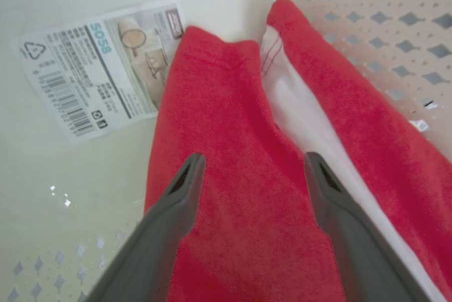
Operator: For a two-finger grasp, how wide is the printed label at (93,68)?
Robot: 7.7 cm.
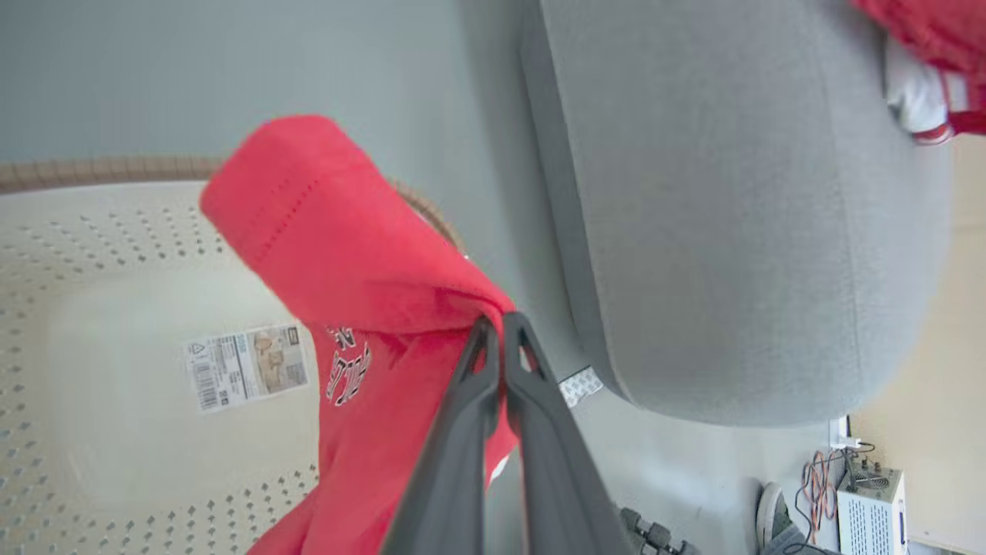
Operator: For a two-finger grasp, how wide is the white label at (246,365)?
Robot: 5.8 cm.
